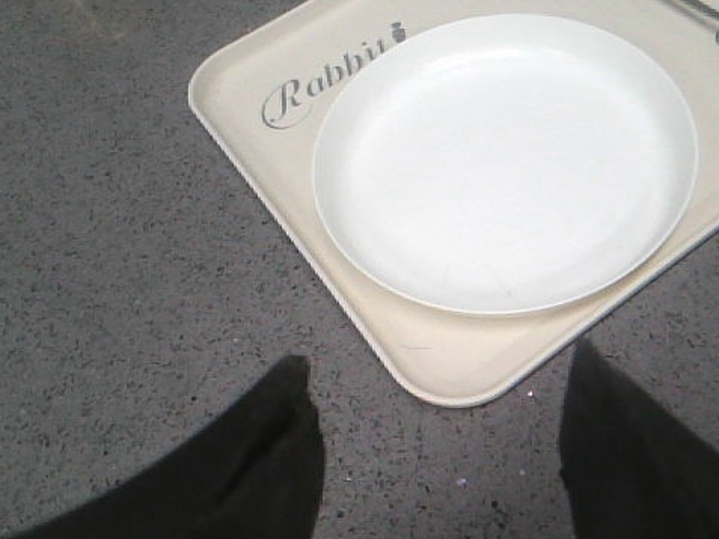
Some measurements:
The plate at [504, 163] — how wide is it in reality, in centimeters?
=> 18.1 centimeters.
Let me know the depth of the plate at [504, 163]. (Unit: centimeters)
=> 36.7 centimeters.
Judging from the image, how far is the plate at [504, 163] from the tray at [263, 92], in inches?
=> 5.9 inches.
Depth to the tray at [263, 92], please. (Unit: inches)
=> 16.6 inches.
